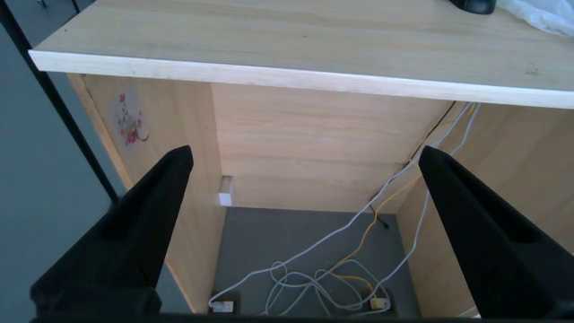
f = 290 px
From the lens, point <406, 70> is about 10.0 inches away.
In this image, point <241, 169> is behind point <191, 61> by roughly 33.1 inches.
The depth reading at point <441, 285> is 37.2 inches.
